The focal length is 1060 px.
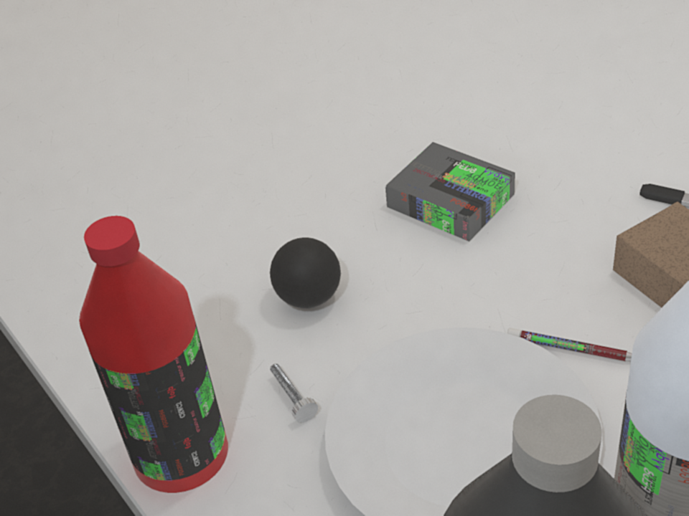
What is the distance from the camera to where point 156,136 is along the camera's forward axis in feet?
3.43

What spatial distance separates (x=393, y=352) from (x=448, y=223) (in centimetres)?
15.6

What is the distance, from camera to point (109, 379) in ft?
2.16

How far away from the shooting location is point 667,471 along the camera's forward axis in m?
0.55

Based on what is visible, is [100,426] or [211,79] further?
[211,79]

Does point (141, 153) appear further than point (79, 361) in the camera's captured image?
Yes

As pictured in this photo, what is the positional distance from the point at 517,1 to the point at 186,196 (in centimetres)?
45.3

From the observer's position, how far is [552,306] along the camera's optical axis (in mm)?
831

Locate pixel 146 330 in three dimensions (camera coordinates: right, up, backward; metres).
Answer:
(-0.118, -0.043, -0.632)

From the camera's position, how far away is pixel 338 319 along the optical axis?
84.1 cm

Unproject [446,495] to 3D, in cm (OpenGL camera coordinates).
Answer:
(6.8, -15.9, -70.8)

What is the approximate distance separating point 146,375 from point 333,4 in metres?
0.67

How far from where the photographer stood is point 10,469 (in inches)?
71.24

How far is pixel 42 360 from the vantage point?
837 mm

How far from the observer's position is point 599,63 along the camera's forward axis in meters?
1.07

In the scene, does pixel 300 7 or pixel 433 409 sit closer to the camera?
pixel 433 409

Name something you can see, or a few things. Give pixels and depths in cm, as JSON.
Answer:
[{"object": "plate", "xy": [436, 416], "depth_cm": 75.7}, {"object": "box", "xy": [451, 190], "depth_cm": 90.4}]

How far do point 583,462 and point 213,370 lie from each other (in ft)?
1.62
